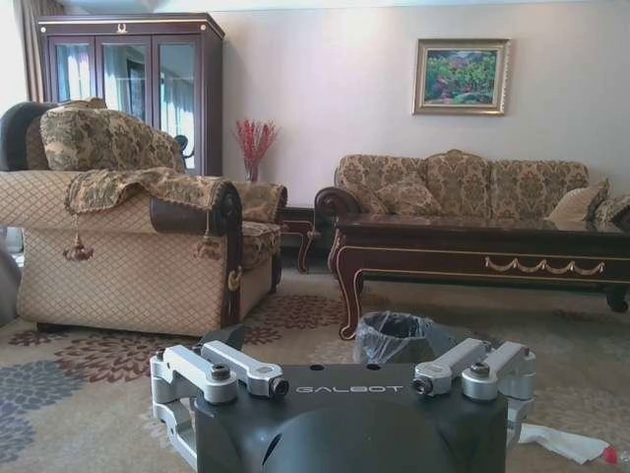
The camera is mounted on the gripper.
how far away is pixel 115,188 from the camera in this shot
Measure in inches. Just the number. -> 53.5
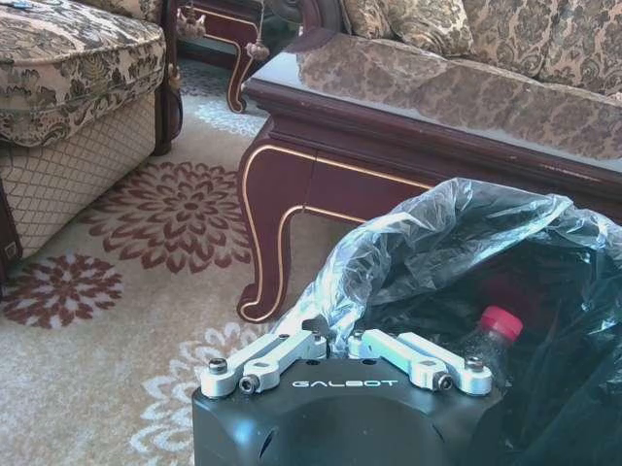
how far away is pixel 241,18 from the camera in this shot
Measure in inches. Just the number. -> 64.3
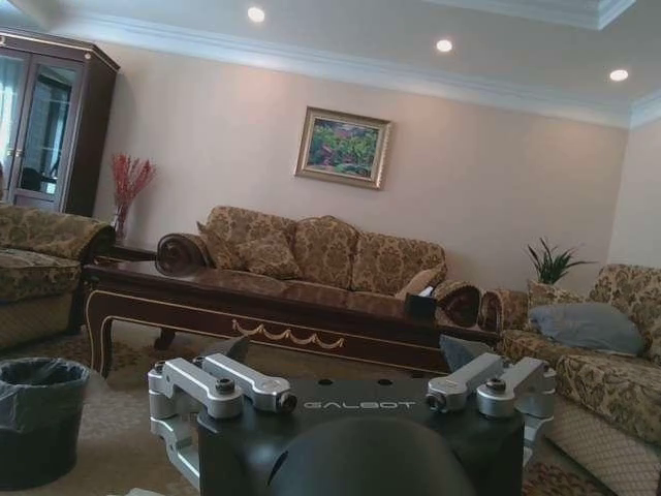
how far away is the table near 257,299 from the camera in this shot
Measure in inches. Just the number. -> 64.2
